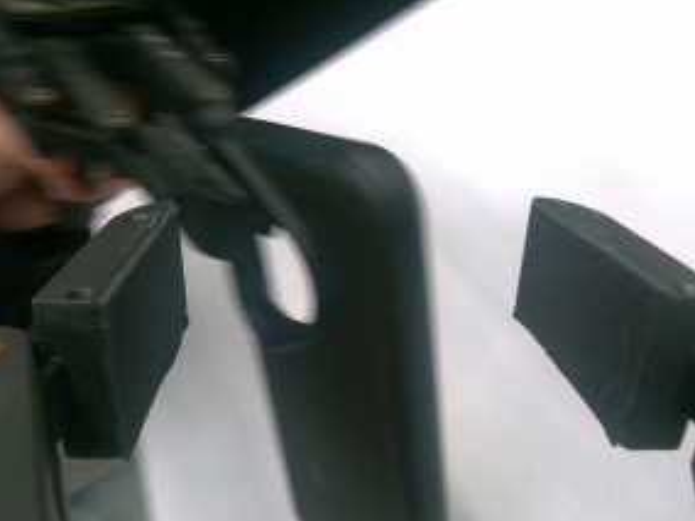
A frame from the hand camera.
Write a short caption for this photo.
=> Robot gripper near a dark object with an oval hole
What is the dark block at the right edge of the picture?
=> It looks like one of the gripper's own fingers.
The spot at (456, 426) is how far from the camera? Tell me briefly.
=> The spot at (456, 426) sits about 241 mm away.
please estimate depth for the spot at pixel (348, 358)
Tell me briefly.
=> Depth: 123 mm.
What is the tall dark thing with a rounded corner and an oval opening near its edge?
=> A blurry dark panel or holder
